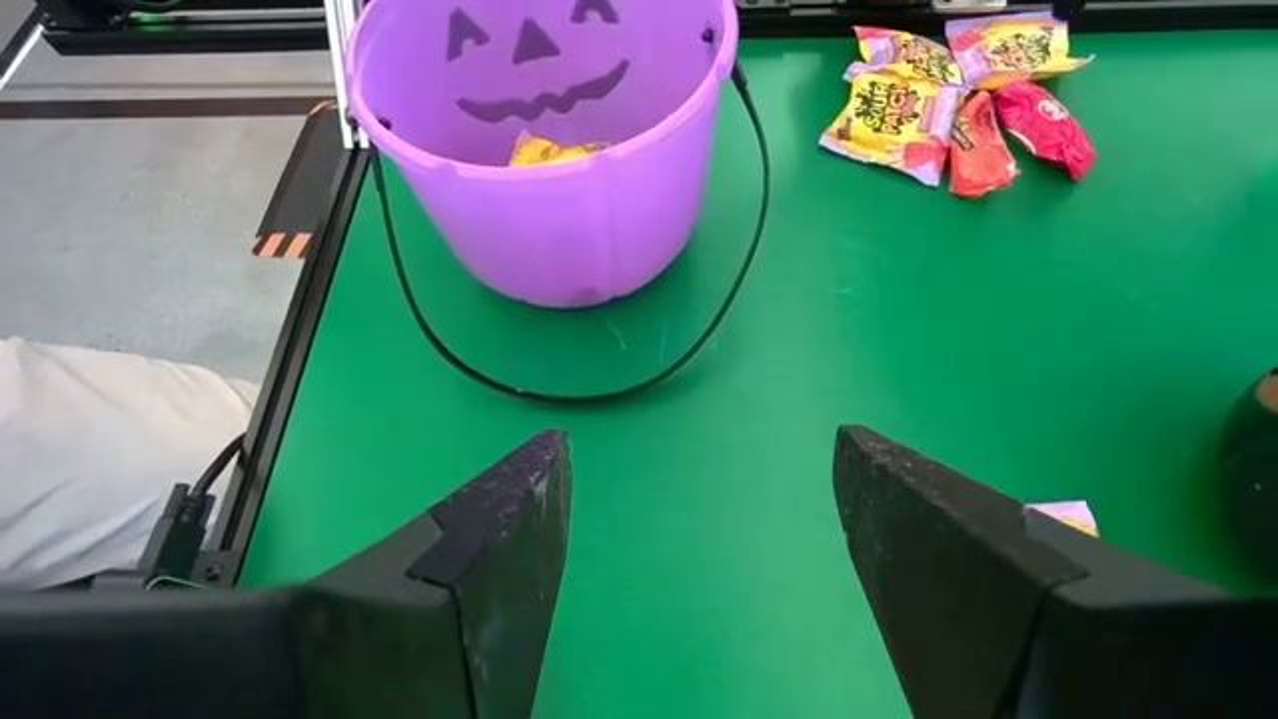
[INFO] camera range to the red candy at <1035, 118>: 0.404 meters.
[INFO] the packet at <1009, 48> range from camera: 0.440 meters.
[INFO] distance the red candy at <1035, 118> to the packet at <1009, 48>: 0.072 meters.
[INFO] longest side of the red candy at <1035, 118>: 0.074 meters.
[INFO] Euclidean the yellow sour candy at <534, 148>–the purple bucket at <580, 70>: 0.054 meters.
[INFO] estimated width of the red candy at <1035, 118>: 0.035 meters.
